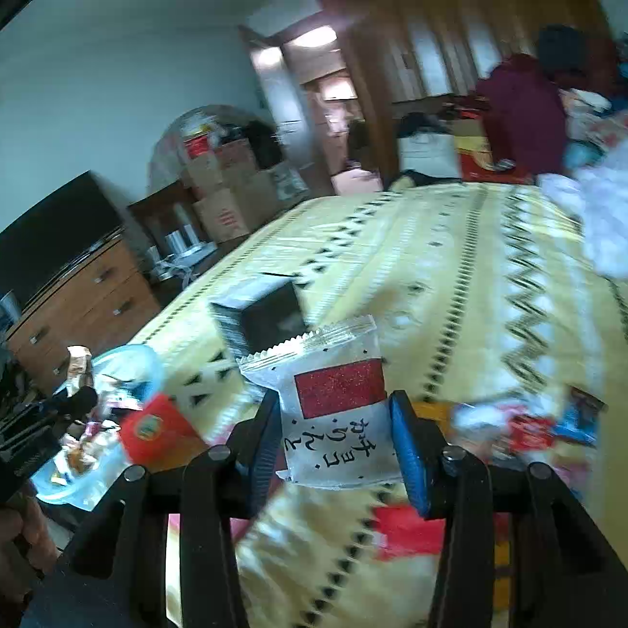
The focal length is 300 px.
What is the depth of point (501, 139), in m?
1.078
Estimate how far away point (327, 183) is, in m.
2.713
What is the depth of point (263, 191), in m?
1.781
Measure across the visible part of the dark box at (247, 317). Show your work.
Physical span ~ 10.6 cm
Edges: (220, 329), (297, 296)
Apparent span = sqrt((297 - 220)**2 + (329 - 296)**2) = 84 px
